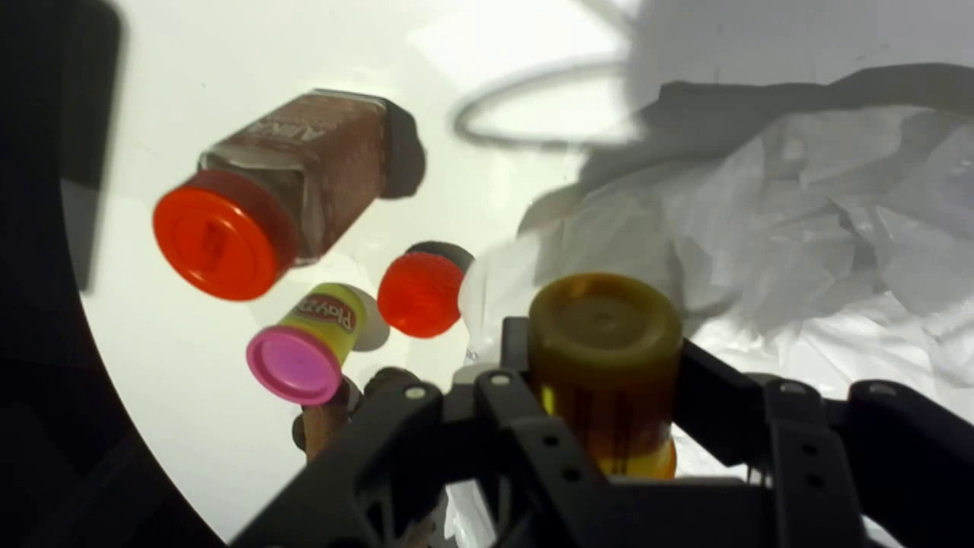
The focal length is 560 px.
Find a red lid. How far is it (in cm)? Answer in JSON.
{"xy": [221, 235], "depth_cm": 17.6}
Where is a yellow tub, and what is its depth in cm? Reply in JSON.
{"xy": [608, 320], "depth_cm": 15.2}
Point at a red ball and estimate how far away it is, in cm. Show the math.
Location: (419, 295)
Edge pixels: (415, 336), (423, 253)
Apparent span = √((423 − 415)² + (336 − 253)²) = 83 px
Physical span ≈ 4.1 cm
Distance from the camera = focal length × physical span / apparent span = 560 × 4.1 / 83 = 27.7 cm
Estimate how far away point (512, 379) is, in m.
0.126
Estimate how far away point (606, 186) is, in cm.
25.3
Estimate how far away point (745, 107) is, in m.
0.222
